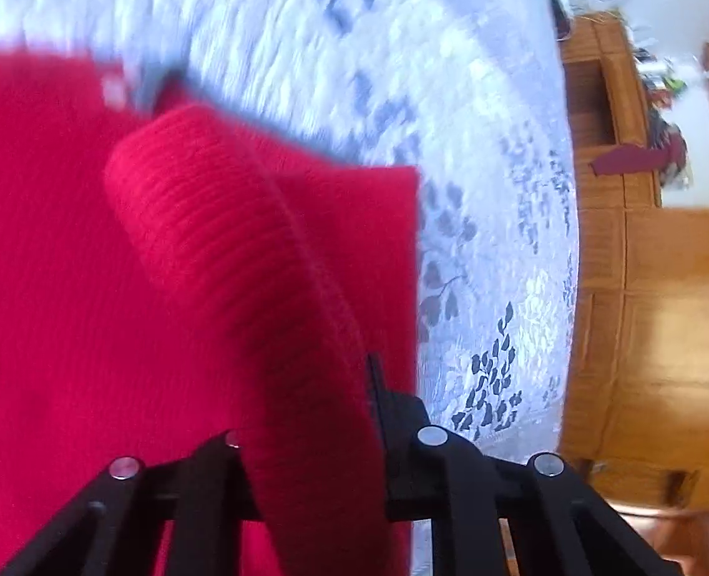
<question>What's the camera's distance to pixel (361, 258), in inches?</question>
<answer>8.4 in</answer>
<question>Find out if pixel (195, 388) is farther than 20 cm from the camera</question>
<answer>No</answer>
